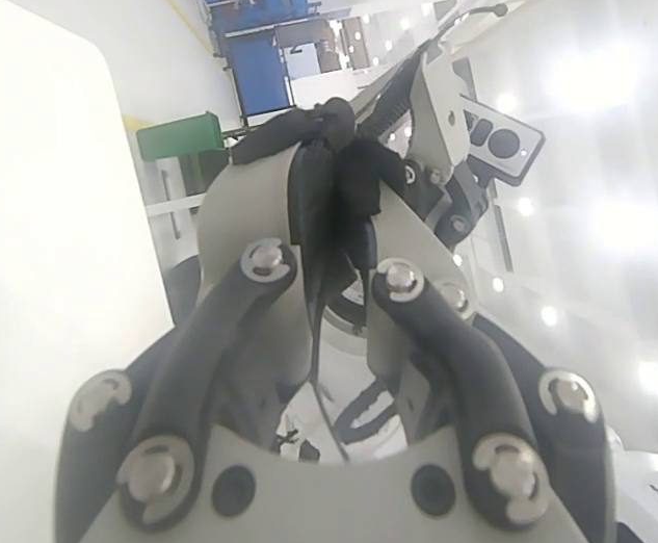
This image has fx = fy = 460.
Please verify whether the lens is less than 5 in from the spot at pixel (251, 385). Yes
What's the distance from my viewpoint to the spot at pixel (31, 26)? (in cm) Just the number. 53.9
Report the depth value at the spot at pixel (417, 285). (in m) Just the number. 0.096
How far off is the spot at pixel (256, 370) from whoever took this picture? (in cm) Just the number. 9.4
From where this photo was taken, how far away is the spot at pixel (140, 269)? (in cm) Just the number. 80.0
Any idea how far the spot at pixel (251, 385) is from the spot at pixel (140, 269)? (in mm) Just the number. 766
